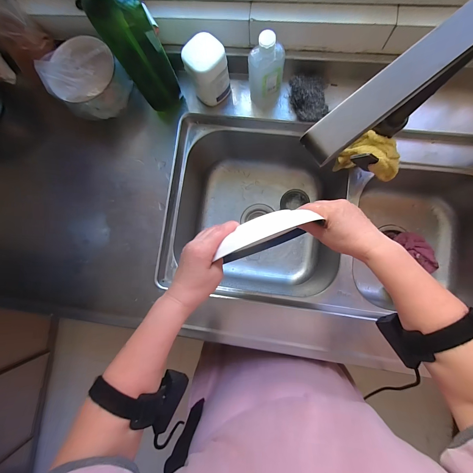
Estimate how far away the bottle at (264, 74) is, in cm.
47.2
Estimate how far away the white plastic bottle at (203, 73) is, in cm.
49.3
